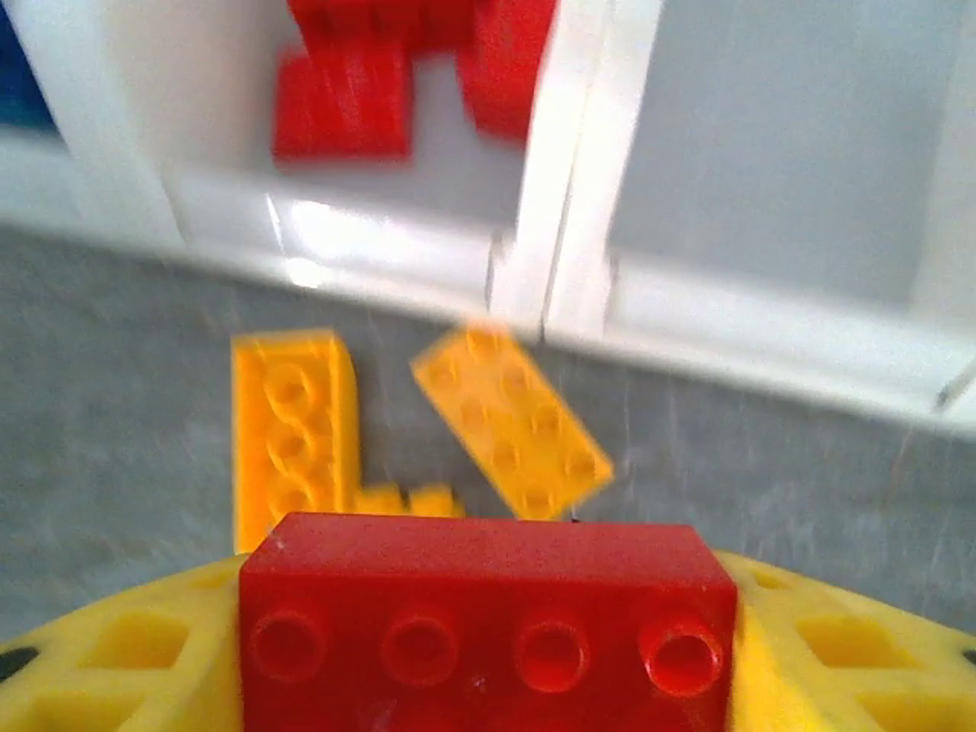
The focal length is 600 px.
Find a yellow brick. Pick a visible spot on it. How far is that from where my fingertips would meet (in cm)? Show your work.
Where the fingertips would meet: at (496, 585), depth ≈ 9.3 cm
Yellow brick: at (485, 388), depth ≈ 18.4 cm
Forward = object depth − fingertip depth = 18.4 − 9.3 = 9.1 cm
Right of the fingertips ≈ -0.3 cm
Down from the fingertips ≈ -2.7 cm
Distance = √(forward² + right² + down²) = √(9.1² + (-0.3)² + (-2.7)²) = 9.5 cm
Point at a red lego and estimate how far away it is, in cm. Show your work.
Pixel: (404, 624)
Opposite edges: (240, 622), (734, 622)
Size in the image = 734 − 240 = 494 px
Actual size ≈ 6.3 cm
Depth = focal length × actual size ÷ size in the image = 600 × 6.3 ÷ 494 = 7.7 cm
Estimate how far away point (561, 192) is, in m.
0.133
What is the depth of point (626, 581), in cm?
7.6
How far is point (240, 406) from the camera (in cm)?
17.7
